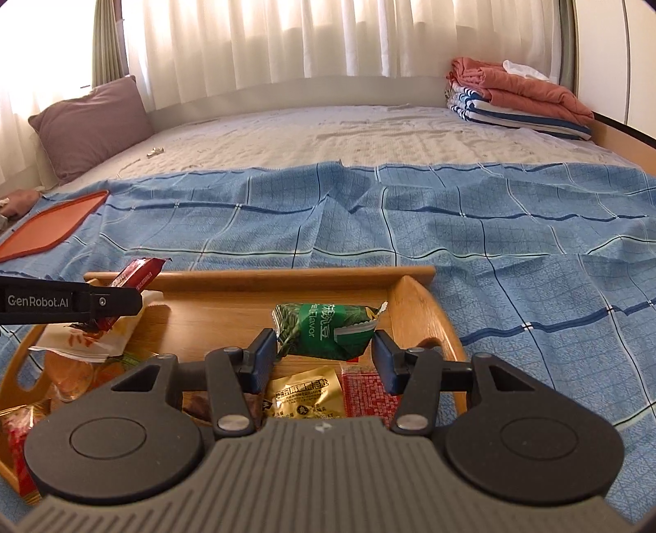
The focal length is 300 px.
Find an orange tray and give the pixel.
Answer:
[53, 224]

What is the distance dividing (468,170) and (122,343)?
564 mm

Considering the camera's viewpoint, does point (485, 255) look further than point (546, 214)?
No

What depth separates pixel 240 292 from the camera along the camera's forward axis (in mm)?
262

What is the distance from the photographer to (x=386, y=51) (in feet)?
3.462

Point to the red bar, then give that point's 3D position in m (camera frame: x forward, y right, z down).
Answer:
(135, 278), at (0.185, -0.132, 0.012)

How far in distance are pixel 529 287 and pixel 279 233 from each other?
10.44 inches

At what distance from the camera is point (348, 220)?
0.332 meters

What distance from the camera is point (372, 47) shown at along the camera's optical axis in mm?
1068

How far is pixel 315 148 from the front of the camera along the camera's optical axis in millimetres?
681

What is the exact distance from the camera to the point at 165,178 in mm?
592

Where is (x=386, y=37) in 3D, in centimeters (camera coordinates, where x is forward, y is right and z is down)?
(101.6, 25.9, -93.7)

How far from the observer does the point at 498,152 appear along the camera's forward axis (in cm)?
60.9

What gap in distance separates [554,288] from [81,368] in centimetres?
41.7

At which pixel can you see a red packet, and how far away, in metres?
(365, 391), 0.169 metres

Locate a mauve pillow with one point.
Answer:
(92, 122)

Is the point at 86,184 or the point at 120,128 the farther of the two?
the point at 120,128

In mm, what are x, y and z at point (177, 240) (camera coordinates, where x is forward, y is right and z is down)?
(355, -186, -26)

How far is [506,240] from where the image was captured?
0.286 m

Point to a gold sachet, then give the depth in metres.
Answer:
(301, 391), 0.176 metres

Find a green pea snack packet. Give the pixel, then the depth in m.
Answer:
(326, 334), 0.133 m

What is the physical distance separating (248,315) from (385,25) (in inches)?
51.46
